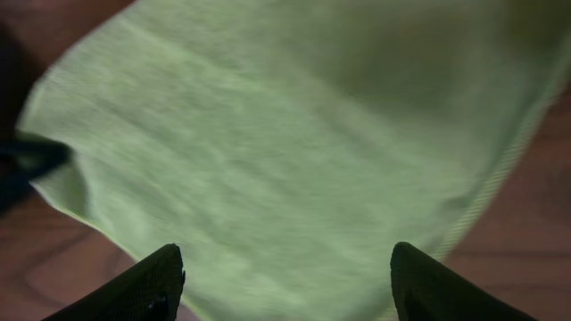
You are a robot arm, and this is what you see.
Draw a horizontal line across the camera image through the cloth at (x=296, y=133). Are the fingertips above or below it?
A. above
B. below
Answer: B. below
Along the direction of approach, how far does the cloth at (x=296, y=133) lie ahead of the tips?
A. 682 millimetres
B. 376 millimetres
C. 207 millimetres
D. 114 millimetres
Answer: D. 114 millimetres
